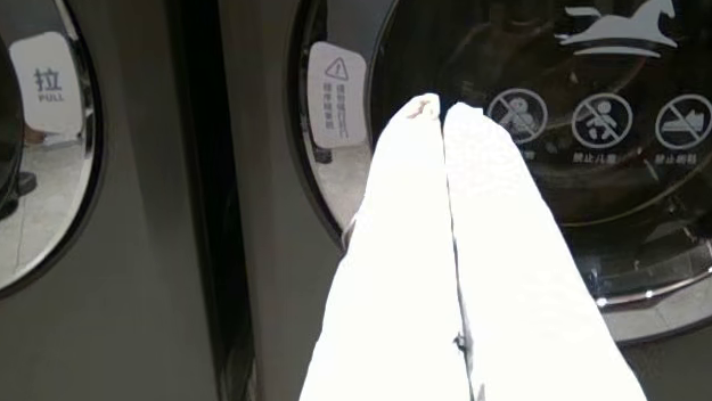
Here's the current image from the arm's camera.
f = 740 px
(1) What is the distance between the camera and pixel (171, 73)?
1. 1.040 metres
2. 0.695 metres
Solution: 2
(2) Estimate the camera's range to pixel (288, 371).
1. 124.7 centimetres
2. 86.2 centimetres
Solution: 2
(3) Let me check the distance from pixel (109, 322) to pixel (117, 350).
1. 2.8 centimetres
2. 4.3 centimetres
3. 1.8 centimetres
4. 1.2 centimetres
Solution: 2
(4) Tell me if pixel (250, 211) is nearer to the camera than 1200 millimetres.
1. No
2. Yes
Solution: 2
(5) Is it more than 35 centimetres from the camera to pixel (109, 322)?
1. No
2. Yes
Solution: 2
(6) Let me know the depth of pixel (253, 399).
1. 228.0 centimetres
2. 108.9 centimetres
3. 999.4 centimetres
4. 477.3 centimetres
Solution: 2
